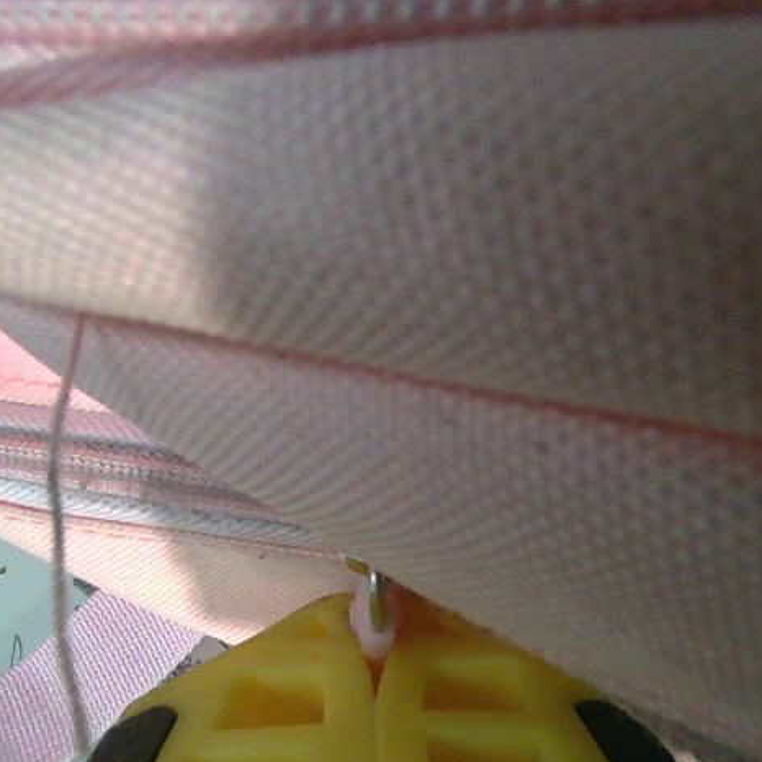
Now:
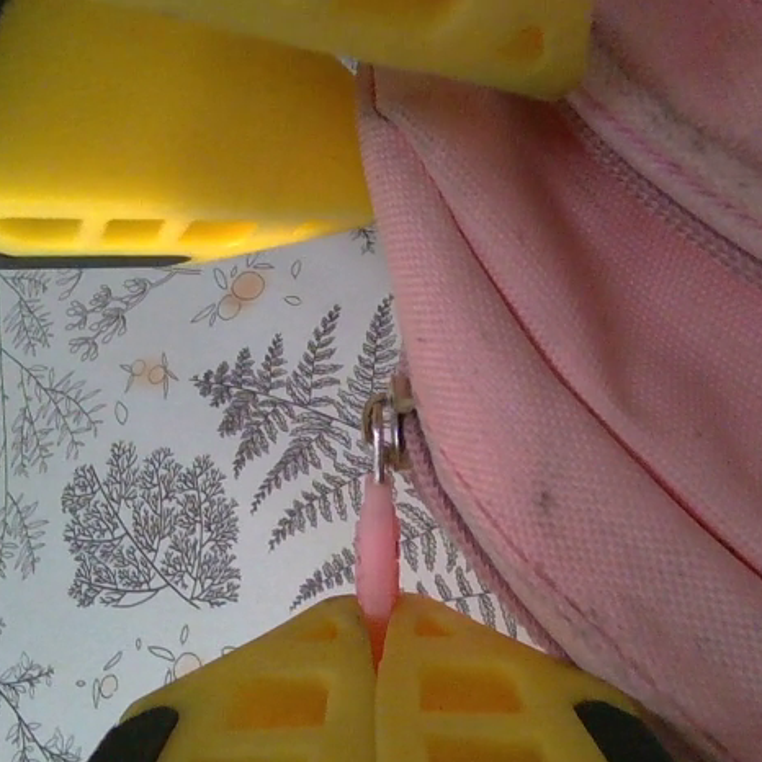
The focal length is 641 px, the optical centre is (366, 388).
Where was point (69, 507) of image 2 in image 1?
out of view
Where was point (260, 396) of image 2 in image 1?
out of view
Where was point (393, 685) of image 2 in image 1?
on the gripper
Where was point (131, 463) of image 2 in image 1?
out of view
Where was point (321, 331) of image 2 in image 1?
out of view
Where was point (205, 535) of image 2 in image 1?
out of view
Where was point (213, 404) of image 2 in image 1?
out of view
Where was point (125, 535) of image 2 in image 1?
out of view
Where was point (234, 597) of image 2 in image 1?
out of view
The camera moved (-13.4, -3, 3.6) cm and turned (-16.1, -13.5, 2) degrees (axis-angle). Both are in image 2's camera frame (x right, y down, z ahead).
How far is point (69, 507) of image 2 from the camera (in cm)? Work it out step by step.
Same point in image 1: out of view, so can't triangulate
Depth by eye ≈ 20.8 cm
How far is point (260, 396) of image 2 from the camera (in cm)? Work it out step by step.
Same point in image 1: out of view, so can't triangulate
Depth by eye ≈ 20.0 cm
